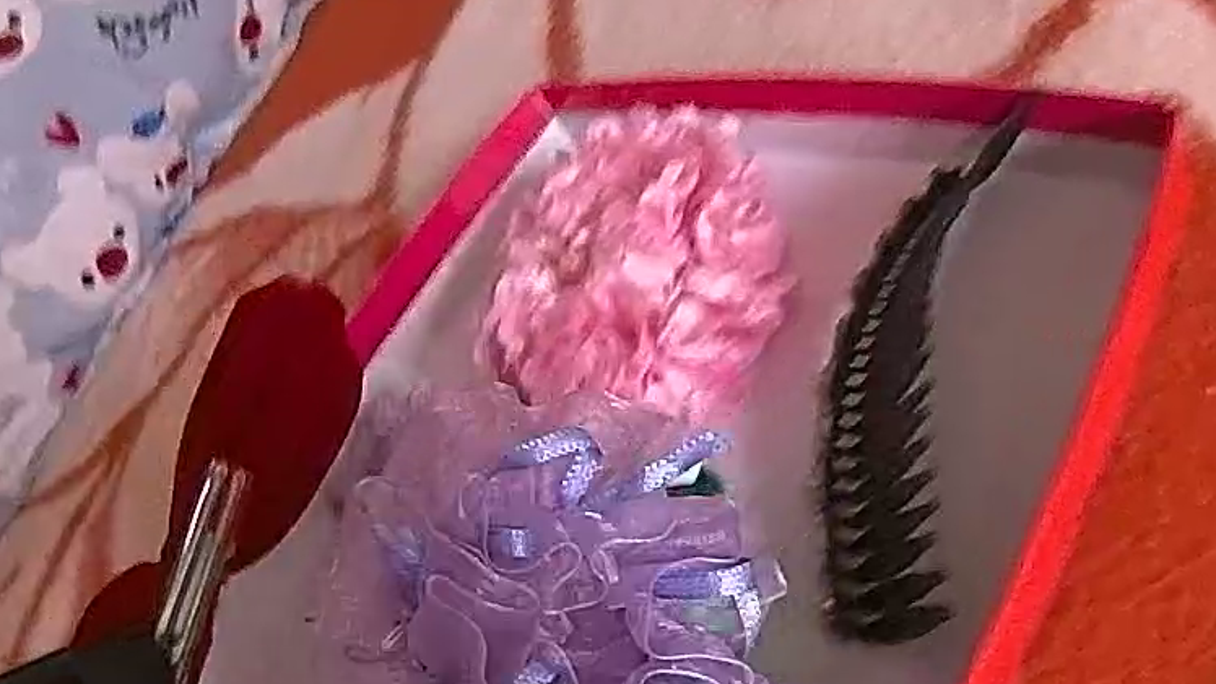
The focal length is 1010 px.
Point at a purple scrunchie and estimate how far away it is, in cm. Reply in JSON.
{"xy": [512, 553], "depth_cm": 13.6}
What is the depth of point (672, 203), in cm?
23.3
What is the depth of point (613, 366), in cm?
22.9
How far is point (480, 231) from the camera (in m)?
0.319
